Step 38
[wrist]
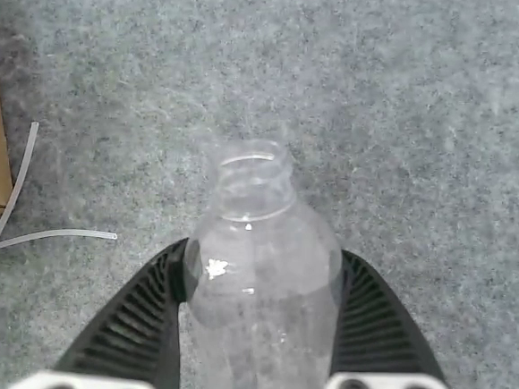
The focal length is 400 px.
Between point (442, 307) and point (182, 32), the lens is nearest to point (442, 307).
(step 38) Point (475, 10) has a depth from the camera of 22.7 centimetres.
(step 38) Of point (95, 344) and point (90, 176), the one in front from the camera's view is point (95, 344).
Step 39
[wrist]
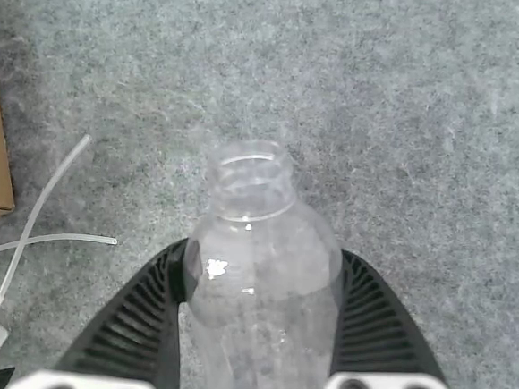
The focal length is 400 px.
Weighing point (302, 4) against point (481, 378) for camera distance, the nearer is point (481, 378).
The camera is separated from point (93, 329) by 9.2 centimetres.
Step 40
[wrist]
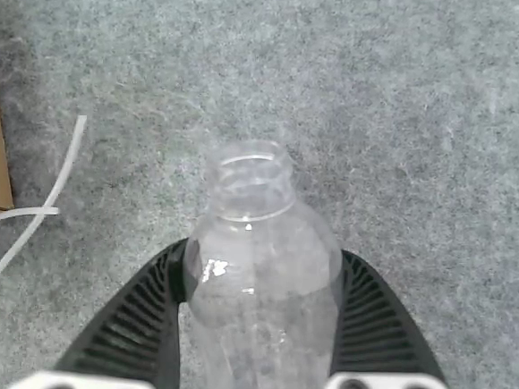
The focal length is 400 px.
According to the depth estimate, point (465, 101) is 22.0 centimetres from the camera.
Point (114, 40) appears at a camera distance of 24.2 centimetres.
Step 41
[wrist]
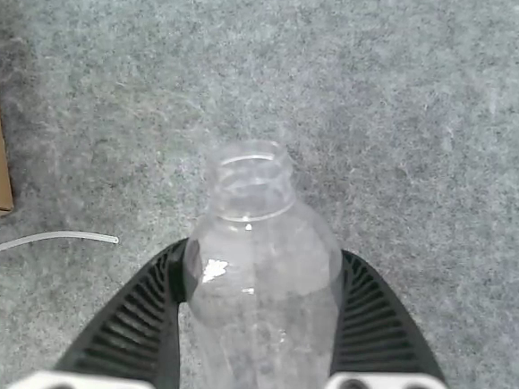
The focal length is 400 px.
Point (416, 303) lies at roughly 20.1 centimetres from the camera.
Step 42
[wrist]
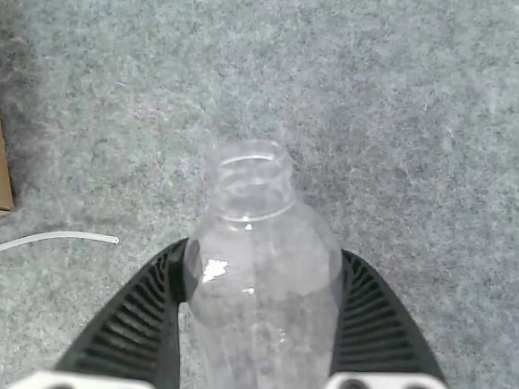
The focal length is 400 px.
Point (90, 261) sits 21.7 centimetres from the camera.
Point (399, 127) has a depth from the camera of 22.0 centimetres.
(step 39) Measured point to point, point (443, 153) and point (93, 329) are 19.1 centimetres apart.
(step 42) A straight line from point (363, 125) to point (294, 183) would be 5.0 centimetres long.
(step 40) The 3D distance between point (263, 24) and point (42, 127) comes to 14.0 centimetres.
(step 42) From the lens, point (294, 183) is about 21.6 centimetres away.
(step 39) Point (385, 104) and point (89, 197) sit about 17.1 centimetres from each other.
